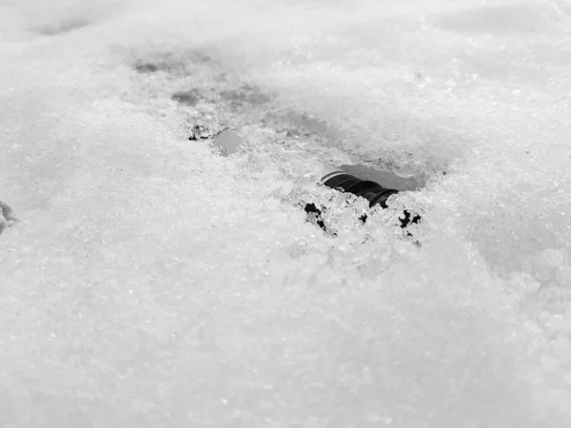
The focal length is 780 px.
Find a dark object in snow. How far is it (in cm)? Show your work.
Location: (360, 190)
Endpoints: (322, 183), (420, 216)
Span in the image = √((420 - 322)² + (216 - 183)²) = 103 px
Physical span ≈ 10.0 cm
Distance from the camera = focal length · physical span / span in the image = 780 · 10.0 / 103 = 75.7 cm
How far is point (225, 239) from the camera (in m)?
0.703
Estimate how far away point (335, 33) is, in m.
0.931
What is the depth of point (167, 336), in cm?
64.9
